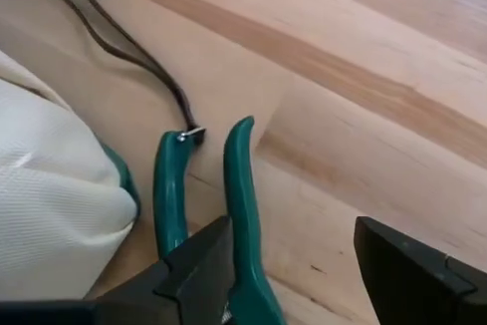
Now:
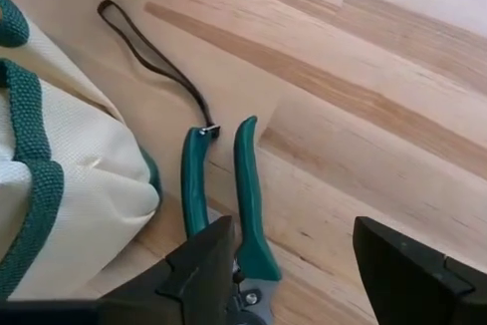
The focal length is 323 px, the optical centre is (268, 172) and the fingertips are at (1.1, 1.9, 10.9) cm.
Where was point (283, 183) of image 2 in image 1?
[287, 204]
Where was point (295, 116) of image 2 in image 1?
[302, 116]
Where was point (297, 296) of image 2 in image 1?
out of view
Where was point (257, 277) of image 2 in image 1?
out of view
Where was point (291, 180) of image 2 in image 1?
[297, 200]
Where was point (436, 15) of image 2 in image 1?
out of view
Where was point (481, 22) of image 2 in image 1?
out of view
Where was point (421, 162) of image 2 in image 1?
[464, 176]
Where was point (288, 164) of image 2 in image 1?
[293, 179]
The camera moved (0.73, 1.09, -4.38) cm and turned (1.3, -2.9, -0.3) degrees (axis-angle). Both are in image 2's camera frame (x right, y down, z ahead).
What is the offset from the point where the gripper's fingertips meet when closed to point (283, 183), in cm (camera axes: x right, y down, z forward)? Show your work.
In image 1: (287, 204)
Lens distortion: small
Corrected for the turn = (287, 204) rotated by (-1.3, 2.9, 0.3) degrees = (303, 212)
Disparity in y = 212 - 183 = 29 px
Pixels from centre = 212 - 172 = 40 px
Depth = (focal length · move down - pixels from centre · move ahead) / disparity = (323 · 1.09 - 40 · (-4.38)) / 29 = (352.07 - (-175.2)) / 29 = 527.27 / 29 = 18.2 cm
Right of the camera = (x - centre x) · depth / focal length = (283 - 268) · 18.2 / 323 = 0.8 cm
Down from the camera = (y - centre y) · depth / focal length = (183 - 172) · 18.2 / 323 = 0.6 cm
Offset = (right, down, depth) - fingertips = (0.8, 0.6, 18.2) - (1.1, 1.9, 10.9) = (-0.3, -1.3, 7.3) cm
Would the fingertips close on that exact spot? no
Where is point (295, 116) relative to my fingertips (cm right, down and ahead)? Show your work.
In image 1: (302, 116)
Lens distortion: small
Corrected for the turn = (302, 116) rotated by (-1.3, 2.9, 0.3) degrees = (319, 123)
Disparity in x = 319 - 295 = 24 px
Pixels from centre = 319 - 268 = 51 px
Depth = (focal length · move right - pixels from centre · move ahead) / disparity = (323 · 0.73 - 51 · (-4.38)) / 24 = (235.79 - (-223.38)) / 24 = 459.17 / 24 = 19.1 cm
Right of the camera = (x - centre x) · depth / focal length = (295 - 268) · 19.1 / 323 = 1.6 cm
Down from the camera = (y - centre y) · depth / focal length = (116 - 172) · 19.1 / 323 = -3.3 cm
Offset = (right, down, depth) - fingertips = (1.6, -3.3, 19.1) - (1.1, 1.9, 10.9) = (0.5, -5.2, 8.2) cm
Would the fingertips close on that exact spot? no
